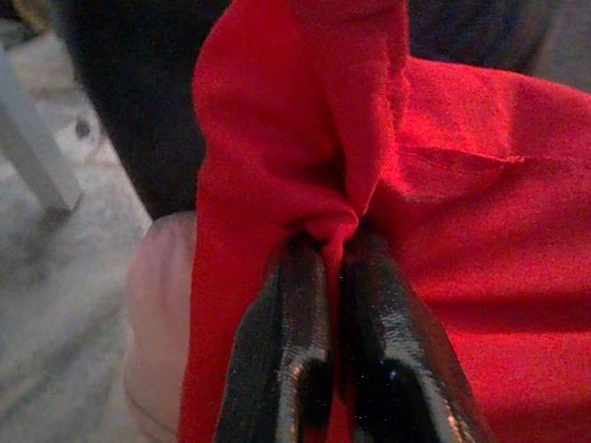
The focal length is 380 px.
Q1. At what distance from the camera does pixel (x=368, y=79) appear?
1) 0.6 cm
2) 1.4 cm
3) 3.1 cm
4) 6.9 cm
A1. 4)

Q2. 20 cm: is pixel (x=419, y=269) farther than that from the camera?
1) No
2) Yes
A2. 1)

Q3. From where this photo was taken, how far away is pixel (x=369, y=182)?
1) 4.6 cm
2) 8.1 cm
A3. 2)

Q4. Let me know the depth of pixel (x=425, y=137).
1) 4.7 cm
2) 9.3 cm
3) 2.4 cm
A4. 2)

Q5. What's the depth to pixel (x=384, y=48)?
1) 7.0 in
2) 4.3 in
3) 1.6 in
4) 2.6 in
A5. 4)

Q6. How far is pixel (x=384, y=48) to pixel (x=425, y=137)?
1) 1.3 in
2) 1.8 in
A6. 1)

